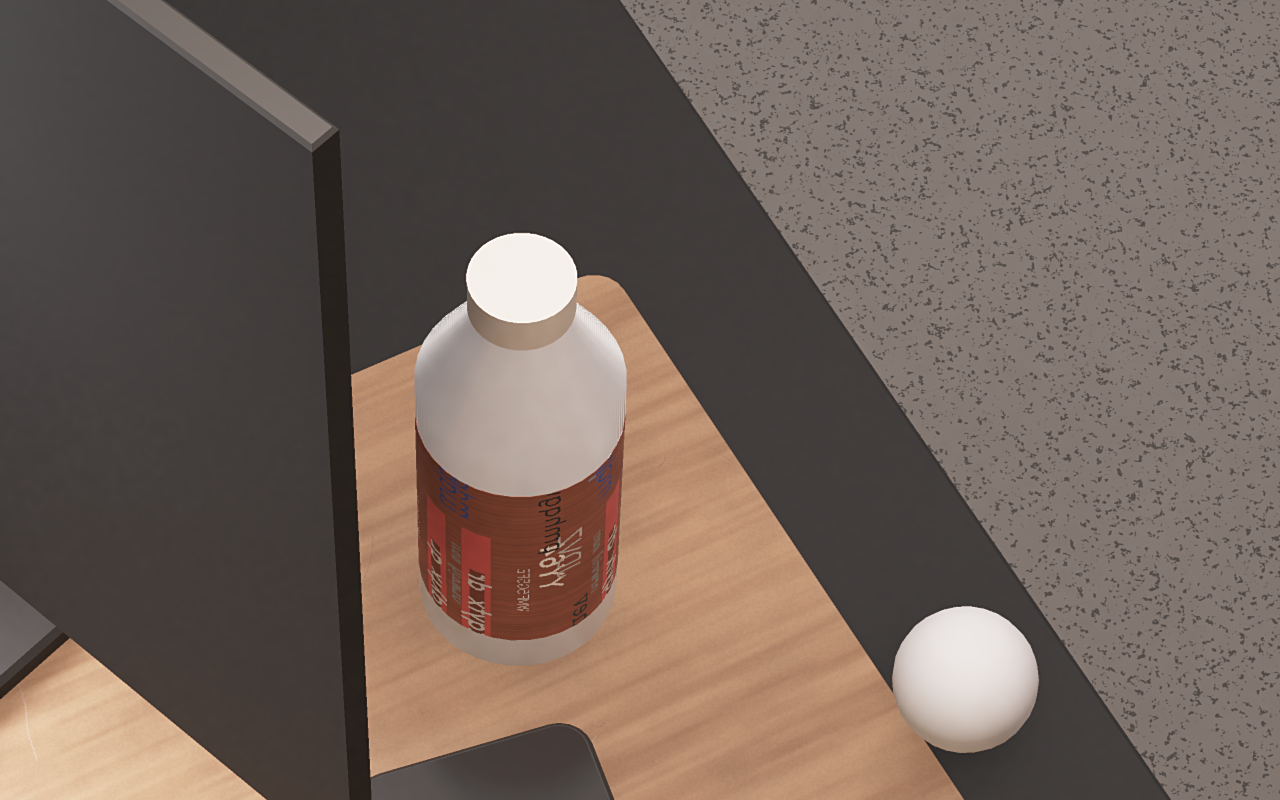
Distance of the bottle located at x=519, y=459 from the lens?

1.11 m

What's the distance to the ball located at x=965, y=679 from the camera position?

1.16 m

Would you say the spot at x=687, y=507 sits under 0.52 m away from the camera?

No

